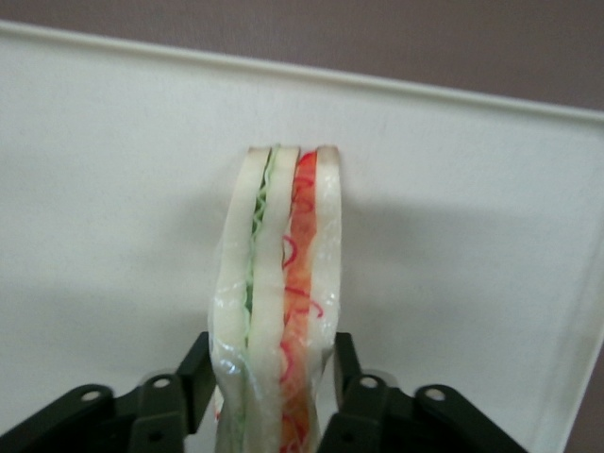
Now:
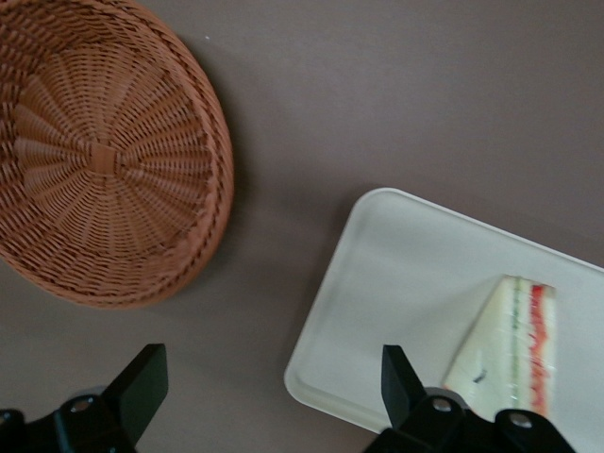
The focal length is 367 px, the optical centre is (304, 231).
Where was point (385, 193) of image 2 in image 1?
out of view
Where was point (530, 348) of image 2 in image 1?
[284, 262]
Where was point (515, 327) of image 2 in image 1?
[255, 233]
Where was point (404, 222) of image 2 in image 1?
[30, 93]
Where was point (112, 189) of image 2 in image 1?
out of view
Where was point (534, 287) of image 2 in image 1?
[303, 156]
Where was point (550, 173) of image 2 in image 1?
out of view
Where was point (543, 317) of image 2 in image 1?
[313, 201]
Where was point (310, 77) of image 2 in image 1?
out of view
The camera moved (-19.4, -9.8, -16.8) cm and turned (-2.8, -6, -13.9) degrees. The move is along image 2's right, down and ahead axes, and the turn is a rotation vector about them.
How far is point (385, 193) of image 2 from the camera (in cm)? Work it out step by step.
In image 1: out of view, so can't triangulate
Depth ≈ 35.3 cm
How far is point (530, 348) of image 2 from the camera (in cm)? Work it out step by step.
In image 1: (284, 262)
Lens distortion: small
Corrected for the turn = (284, 262) rotated by (2.8, 6, 13.9) degrees = (317, 243)
Disparity in x = 317 - 530 = -213 px
Pixels from centre = 317 - 304 = 13 px
Depth = (focal length · move right - pixels from centre · move ahead) / disparity = (367 · (-19.4) - 13 · (-16.8)) / (-213) = (-7119.8 - (-218.4)) / (-213) = -6901.4 / (-213) = 32.4 cm
